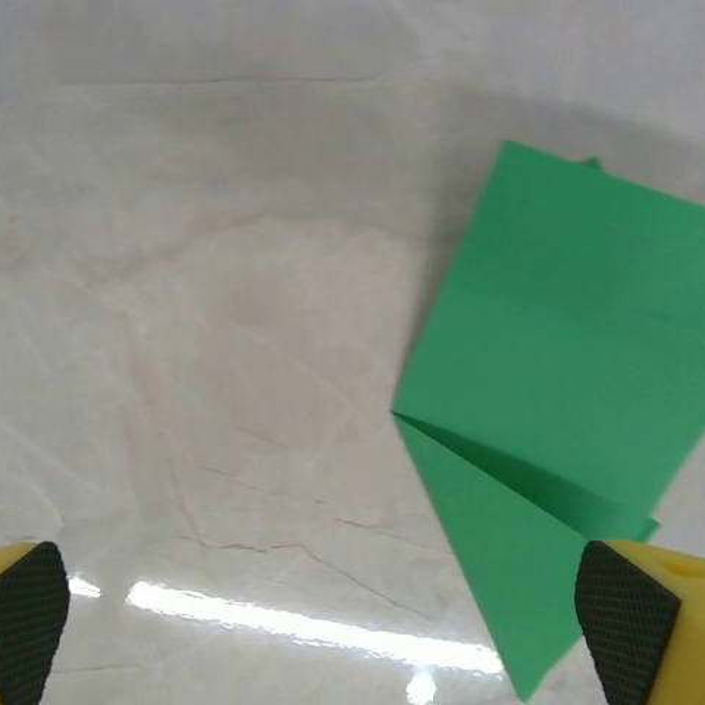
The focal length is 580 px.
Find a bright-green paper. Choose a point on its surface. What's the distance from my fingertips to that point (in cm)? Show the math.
Where the fingertips would meet: pixel (319, 572), depth: about 9.3 cm
Bright-green paper: pixel (605, 304), depth: about 18.2 cm
Ahead = object depth - fingertip depth = 18.2 - 9.3 = 8.9 cm
Right of the fingertips: about 9.1 cm
Down from the fingertips: about -5.1 cm
Distance = sqrt(ahead^2 + right^2 + down^2) = sqrt(8.9^2 + 9.1^2 + (-5.1)^2) = 13.7 cm
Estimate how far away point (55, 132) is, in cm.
18.5
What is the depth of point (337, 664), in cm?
21.5
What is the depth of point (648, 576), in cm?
7.5
